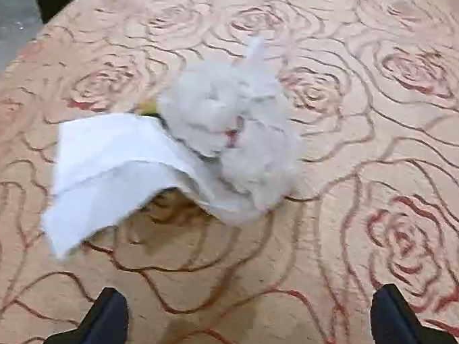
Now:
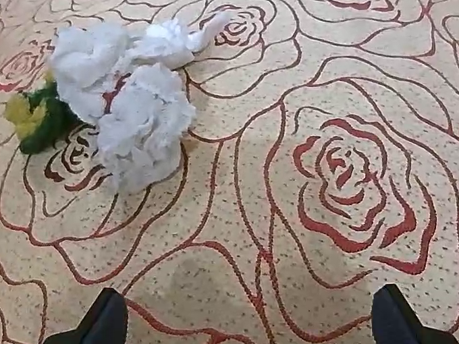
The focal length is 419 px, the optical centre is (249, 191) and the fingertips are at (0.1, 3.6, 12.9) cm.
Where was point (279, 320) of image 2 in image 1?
out of view
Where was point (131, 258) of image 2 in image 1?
[219, 295]
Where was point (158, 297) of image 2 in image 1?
[243, 333]
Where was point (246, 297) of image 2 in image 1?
[322, 341]
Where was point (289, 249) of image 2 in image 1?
[360, 305]
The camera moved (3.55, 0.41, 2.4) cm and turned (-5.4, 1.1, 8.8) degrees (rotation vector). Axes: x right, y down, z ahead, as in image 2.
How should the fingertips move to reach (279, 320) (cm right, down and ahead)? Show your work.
In image 1: out of view, so can't triangulate
Estimated depth ≈ 13.5 cm
Right of the camera = (x - centre x) × depth / focal length = (279 - 249) × 13.5 / 419 = 1.0 cm
Down from the camera = (y - centre y) × depth / focal length = (320 - 191) × 13.5 / 419 = 4.2 cm
From the fingertips = (right, down, depth) - fingertips = (1.0, 4.2, 13.5) - (0.1, 3.6, 12.9) = (0.9, 0.6, 0.6) cm
Between the fingers? yes
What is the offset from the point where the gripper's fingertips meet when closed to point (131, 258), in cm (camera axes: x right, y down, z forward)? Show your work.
In image 1: (219, 295)
Lens distortion: small
With the camera's turn undone = (219, 295) rotated by (5.4, -1.1, -8.8) degrees = (225, 258)
Parallax in x = 225 - 131 = 94 px
Pixels from centre = 225 - 249 = -24 px
Depth = (focal length × move right - pixels from centre × move ahead) / parallax = (419 × 3.55 - (-24) × 2.4) / 94 = (1487.45 - (-57.6)) / 94 = 1545.05 / 94 = 16.4 cm
Right of the camera ≈ -4.8 cm
Down from the camera ≈ 2.7 cm
From the fingertips = (right, down, depth) - fingertips = (-4.8, 2.7, 16.4) - (0.1, 3.6, 12.9) = (-4.9, -0.9, 3.5) cm
Between the fingers? no
